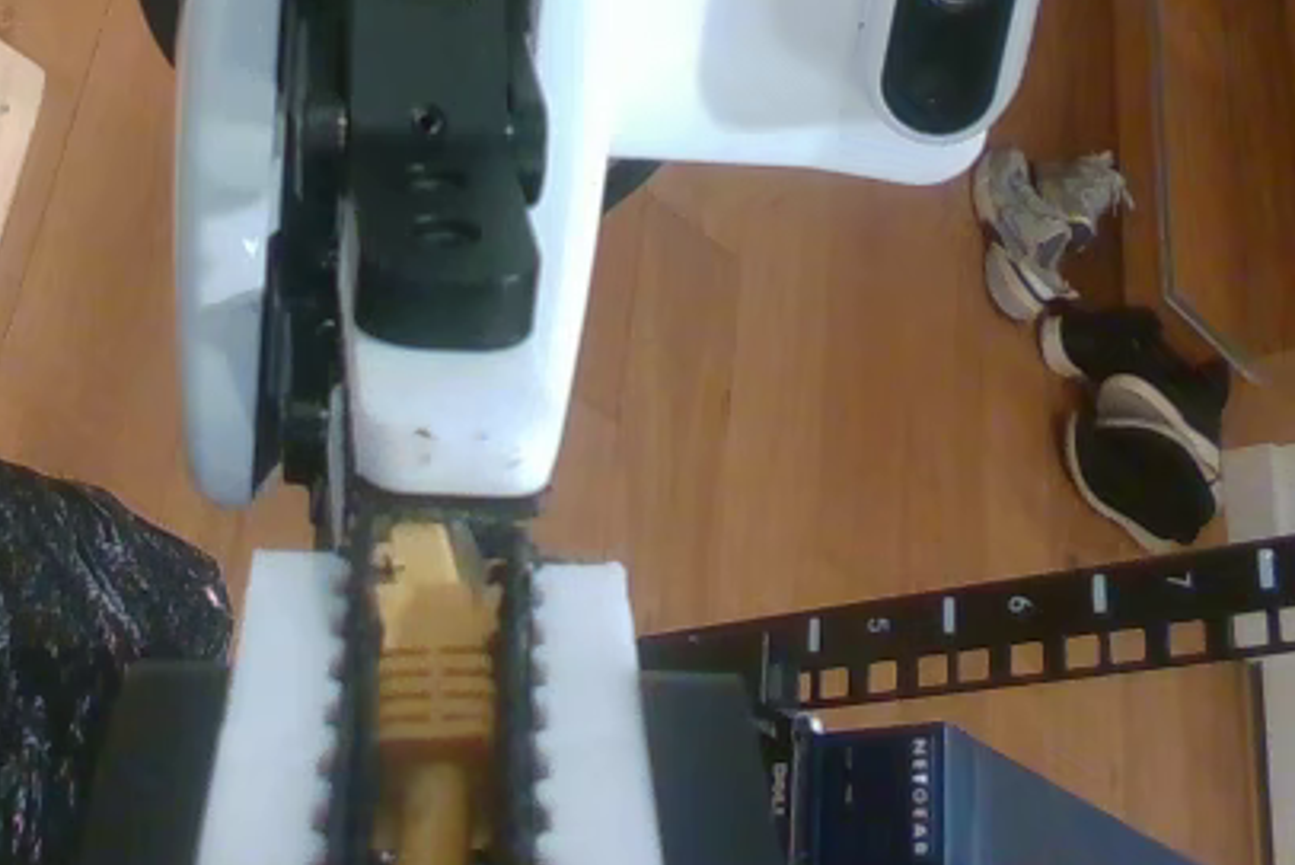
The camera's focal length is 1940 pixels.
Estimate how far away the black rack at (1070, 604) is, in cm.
50.3
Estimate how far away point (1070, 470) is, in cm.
295.2
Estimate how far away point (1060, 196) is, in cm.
301.1
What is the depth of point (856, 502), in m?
2.508
